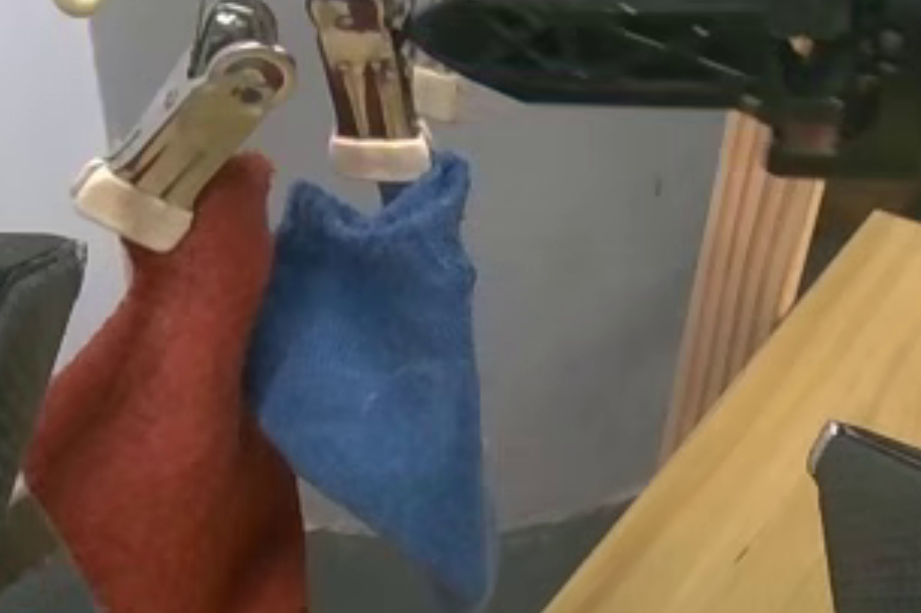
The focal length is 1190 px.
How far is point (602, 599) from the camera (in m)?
0.412
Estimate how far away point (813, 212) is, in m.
0.524
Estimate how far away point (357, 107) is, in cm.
22.2
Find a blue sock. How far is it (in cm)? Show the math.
Location: (360, 348)
Opposite edges: (252, 399), (478, 383)
Apparent size = sqrt((478 - 252)^2 + (399 - 383)^2) = 227 px
Physical size ≈ 4.6 cm
Distance from the camera = focal length * physical size / apparent size = 1190 * 4.6 / 227 = 24.1 cm
